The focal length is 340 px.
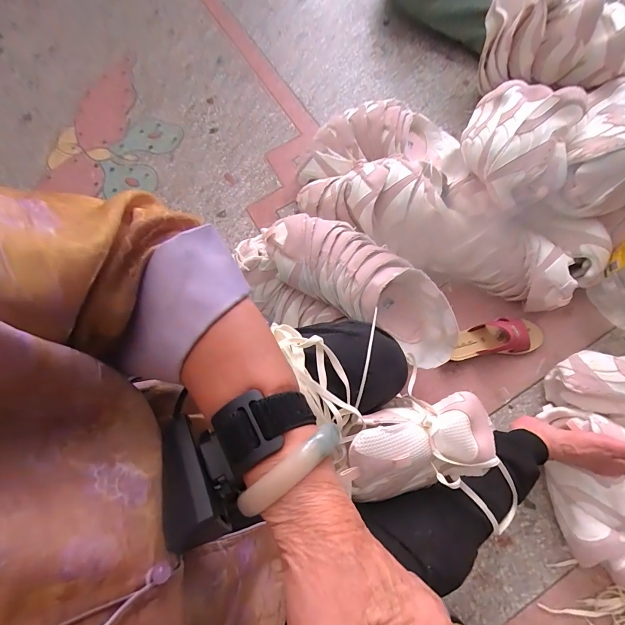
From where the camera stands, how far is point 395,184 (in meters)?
0.702

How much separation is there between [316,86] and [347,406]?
3.360 ft

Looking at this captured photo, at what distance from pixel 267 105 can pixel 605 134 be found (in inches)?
34.67

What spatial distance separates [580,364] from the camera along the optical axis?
629 mm

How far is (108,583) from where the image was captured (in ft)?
0.567

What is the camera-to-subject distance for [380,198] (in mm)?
710

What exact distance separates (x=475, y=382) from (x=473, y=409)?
366mm

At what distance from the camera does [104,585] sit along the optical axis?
6.75 inches

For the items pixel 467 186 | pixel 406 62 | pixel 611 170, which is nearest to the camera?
pixel 611 170

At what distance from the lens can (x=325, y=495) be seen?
16.0 cm

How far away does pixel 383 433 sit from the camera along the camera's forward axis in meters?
0.386

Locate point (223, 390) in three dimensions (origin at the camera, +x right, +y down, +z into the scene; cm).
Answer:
(-4.8, 4.3, 18.7)

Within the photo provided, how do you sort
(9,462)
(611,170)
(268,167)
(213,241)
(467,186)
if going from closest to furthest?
1. (9,462)
2. (213,241)
3. (611,170)
4. (467,186)
5. (268,167)

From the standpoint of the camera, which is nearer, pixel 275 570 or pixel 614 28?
pixel 275 570

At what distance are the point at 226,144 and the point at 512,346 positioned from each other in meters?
0.913

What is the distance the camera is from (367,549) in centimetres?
14.5

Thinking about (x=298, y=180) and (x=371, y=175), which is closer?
(x=371, y=175)

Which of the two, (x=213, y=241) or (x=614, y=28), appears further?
(x=614, y=28)

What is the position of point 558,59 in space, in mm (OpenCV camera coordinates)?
(554, -564, 764)

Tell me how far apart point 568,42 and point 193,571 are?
1108 mm

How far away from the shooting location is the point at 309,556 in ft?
0.459

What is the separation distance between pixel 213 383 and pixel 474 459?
0.358m

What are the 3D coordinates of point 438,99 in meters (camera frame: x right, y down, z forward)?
(0.368, -0.615, 1.010)
